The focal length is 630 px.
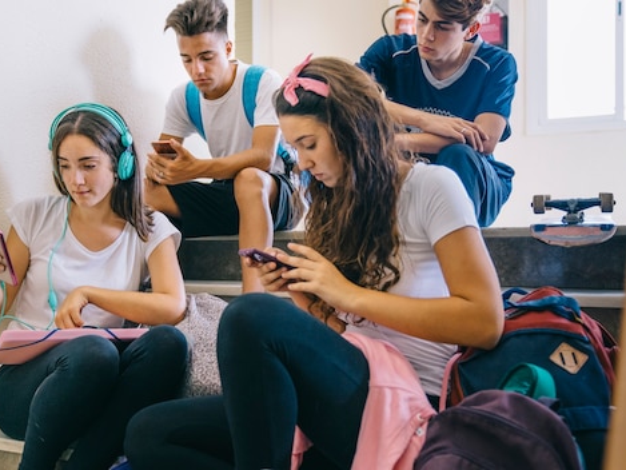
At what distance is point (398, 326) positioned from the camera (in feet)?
3.31

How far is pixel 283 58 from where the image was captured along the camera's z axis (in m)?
4.13

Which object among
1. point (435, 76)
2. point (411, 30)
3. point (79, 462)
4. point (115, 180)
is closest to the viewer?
point (79, 462)

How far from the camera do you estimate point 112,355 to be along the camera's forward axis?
1.18 metres

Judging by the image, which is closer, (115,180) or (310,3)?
(115,180)

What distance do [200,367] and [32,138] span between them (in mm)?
828

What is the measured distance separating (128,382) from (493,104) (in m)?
1.26

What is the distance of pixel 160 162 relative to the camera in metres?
1.86

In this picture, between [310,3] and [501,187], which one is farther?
[310,3]

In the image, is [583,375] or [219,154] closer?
[583,375]

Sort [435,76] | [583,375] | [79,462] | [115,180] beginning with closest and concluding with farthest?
[583,375]
[79,462]
[115,180]
[435,76]

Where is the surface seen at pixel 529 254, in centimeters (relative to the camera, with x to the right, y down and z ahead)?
(53, 5, 160)

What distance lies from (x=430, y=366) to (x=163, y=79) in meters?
1.64

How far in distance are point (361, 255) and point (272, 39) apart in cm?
331

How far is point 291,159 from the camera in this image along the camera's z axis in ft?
6.95

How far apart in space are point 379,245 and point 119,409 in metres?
0.60

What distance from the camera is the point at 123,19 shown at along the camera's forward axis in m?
2.05

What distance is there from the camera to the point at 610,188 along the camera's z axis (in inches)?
149

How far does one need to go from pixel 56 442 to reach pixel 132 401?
16cm

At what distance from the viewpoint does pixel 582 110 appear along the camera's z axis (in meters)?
3.91

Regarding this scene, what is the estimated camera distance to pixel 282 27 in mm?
4136

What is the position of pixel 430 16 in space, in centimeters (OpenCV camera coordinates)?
(32, -59, 174)

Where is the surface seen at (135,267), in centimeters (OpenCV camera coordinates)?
(-44, 8, 155)
